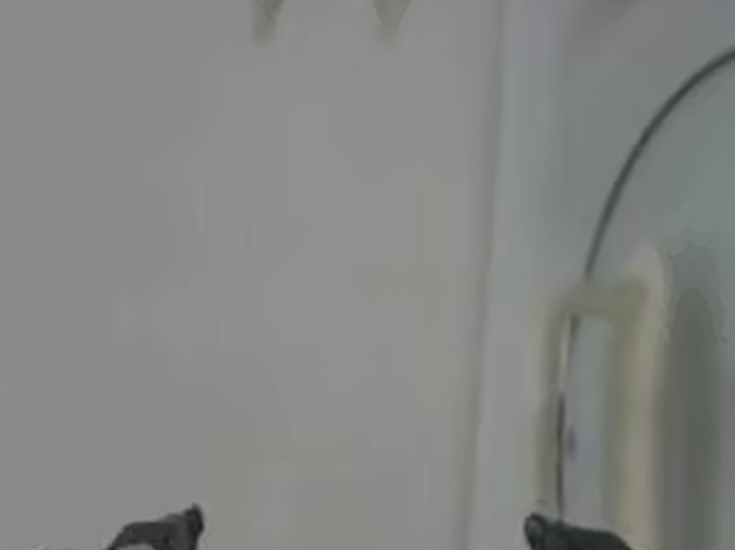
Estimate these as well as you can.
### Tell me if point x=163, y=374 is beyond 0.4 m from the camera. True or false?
True

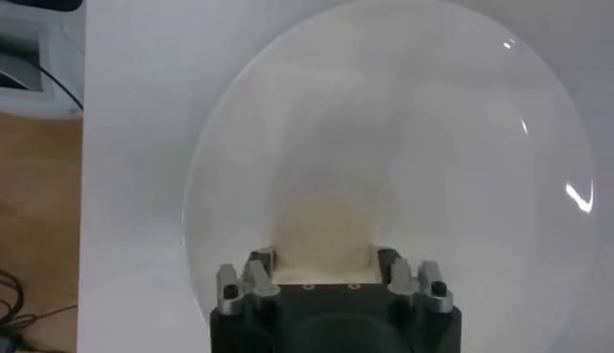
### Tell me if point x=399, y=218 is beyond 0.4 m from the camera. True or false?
False

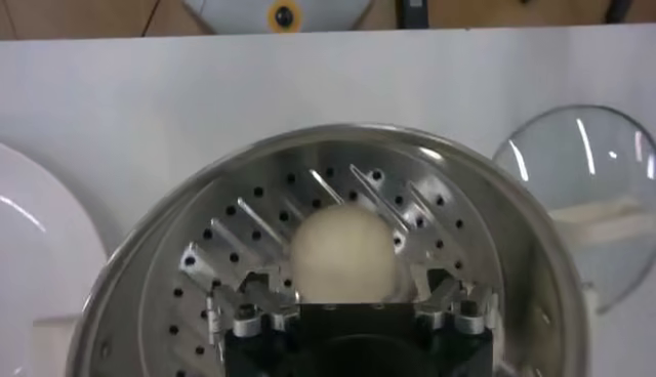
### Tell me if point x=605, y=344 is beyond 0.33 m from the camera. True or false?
True

